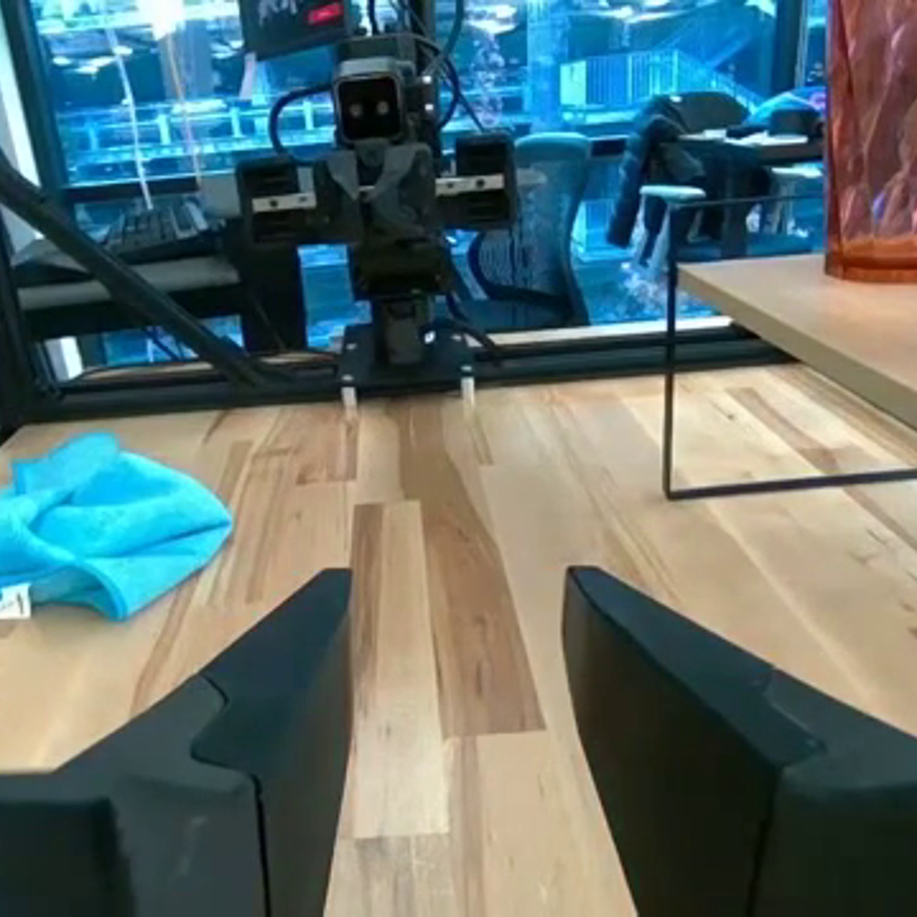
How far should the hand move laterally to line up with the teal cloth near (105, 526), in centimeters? Approximately 18.0 cm to the left.
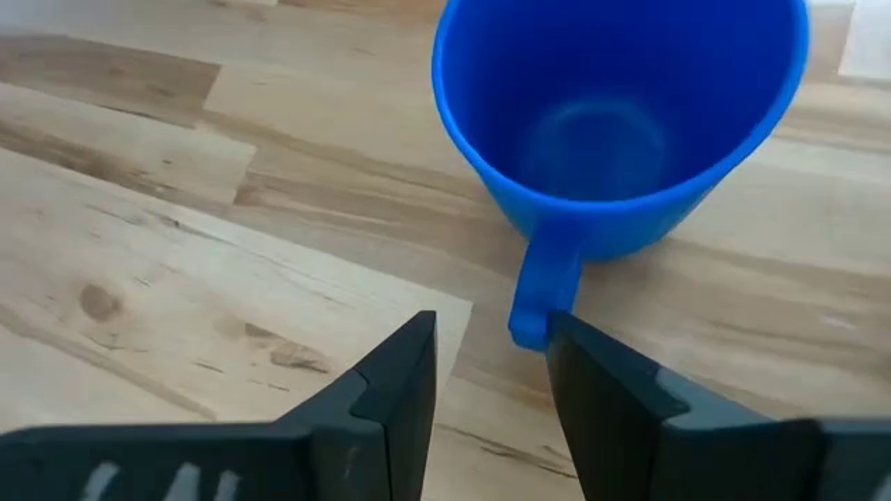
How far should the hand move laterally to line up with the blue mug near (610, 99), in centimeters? Approximately 5.2 cm to the right.
